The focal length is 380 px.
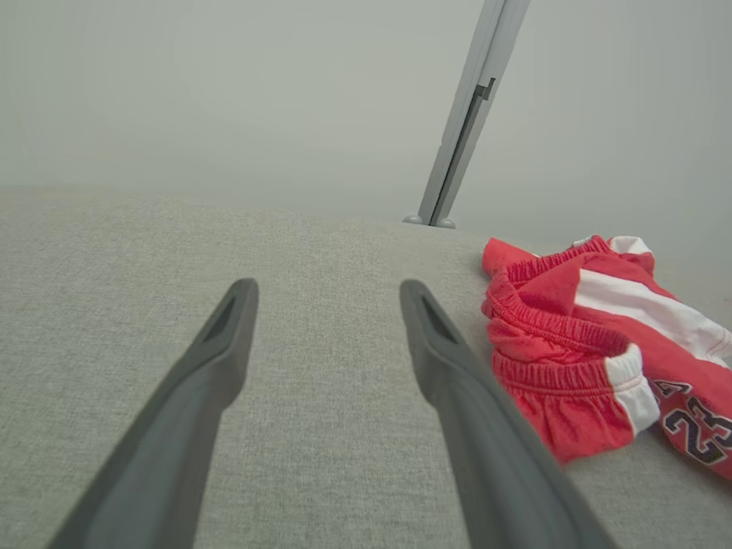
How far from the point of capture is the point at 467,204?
0.77 meters

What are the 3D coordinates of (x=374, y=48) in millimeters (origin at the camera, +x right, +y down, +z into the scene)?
(13, -360, 589)

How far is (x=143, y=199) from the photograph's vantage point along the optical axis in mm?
398

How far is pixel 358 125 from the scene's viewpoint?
0.66 meters

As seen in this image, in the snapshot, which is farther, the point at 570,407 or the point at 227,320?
the point at 570,407

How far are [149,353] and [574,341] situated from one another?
252 millimetres

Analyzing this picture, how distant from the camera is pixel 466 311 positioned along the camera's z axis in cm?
31.4

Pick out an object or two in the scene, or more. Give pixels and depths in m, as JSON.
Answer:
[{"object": "basketball shorts", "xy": [544, 361], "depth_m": 0.217}]

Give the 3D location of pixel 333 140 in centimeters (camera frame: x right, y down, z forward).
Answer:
(-5.9, -24.1, 66.9)

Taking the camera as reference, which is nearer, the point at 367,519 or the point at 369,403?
the point at 367,519

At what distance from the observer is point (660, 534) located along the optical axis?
0.20 m

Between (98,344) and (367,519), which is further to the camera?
(98,344)

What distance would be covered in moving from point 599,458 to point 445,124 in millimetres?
577

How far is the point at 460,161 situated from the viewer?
2.364 feet

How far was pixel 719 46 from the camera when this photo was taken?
0.62 metres

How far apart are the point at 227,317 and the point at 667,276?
0.54 metres

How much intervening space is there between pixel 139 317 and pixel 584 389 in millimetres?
268

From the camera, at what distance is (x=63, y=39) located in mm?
541
